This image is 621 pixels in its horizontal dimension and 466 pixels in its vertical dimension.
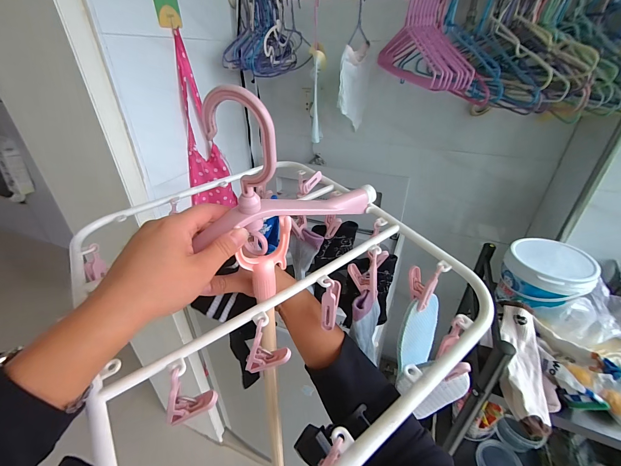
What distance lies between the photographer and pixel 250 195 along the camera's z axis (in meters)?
0.24

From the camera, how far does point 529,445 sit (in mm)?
731

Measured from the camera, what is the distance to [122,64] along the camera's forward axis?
1.801 ft

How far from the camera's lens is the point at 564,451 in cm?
72.0

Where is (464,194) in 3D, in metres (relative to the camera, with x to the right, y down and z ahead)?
(0.571, -0.144, 1.047)

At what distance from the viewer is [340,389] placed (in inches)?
11.68

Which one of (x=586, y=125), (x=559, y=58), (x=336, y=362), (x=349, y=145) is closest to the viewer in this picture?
(x=336, y=362)

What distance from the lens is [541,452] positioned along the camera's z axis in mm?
751

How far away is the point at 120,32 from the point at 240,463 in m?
1.55

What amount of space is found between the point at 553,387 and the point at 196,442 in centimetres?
131.7

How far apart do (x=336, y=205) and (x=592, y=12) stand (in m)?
0.66

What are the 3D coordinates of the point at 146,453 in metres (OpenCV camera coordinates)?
(-0.651, 0.871, 1.121)

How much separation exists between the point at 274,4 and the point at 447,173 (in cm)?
78.1

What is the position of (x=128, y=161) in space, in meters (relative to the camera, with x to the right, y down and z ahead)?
(-0.386, -0.152, 0.600)

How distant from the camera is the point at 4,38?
0.52m

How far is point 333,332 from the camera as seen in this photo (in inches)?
12.98

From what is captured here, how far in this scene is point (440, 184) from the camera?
1.08 metres

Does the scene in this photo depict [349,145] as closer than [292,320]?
No

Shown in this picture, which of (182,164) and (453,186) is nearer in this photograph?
(182,164)

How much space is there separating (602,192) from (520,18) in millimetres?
472

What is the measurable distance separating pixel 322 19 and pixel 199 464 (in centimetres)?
172.8

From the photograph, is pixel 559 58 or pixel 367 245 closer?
pixel 367 245

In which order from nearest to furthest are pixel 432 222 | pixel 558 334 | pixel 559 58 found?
pixel 559 58
pixel 558 334
pixel 432 222
